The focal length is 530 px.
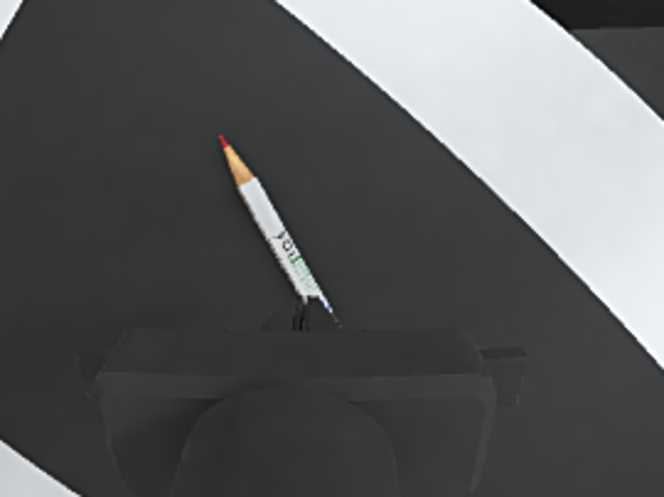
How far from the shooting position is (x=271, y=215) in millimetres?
235

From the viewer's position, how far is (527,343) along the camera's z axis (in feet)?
0.883

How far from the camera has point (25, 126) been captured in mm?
227

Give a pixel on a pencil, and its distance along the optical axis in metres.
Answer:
[271,227], 0.236 metres

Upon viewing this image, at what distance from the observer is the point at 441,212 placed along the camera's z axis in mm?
243

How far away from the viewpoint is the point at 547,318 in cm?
26.4

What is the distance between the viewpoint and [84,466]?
30.6cm

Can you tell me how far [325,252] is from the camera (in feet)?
0.820

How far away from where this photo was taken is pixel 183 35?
21.3 cm
